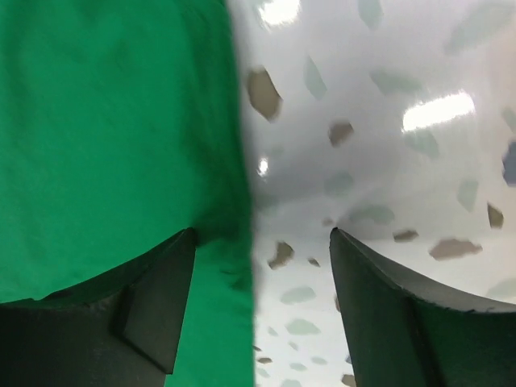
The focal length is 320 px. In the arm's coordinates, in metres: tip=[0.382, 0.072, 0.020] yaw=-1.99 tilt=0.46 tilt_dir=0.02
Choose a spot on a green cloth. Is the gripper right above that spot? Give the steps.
Green cloth: at (121, 153)
Going straight down, the gripper lands at: (265, 227)
Error right in the image ≈ -0.069 m
Error up in the image ≈ 0.034 m
Image right, in the arm's axes = (cos(yaw), sin(yaw)) = (cos(-1.99), sin(-1.99)) = (-0.407, -0.913)
Image up, in the arm's axes = (-sin(yaw), cos(yaw)) = (0.913, -0.407)
Move = error right × image right + error up × image up = -0.069 × (-0.407, -0.913) + 0.034 × (0.913, -0.407) = (0.059, 0.049) m
Target = tip + move = (0.382, 0.072) + (0.059, 0.049) = (0.441, 0.121) m
Length of the move = √(0.059² + 0.049²) = 0.077 m
Lined up (within 0.02 m)? 0.077 ≥ 0.02, so no
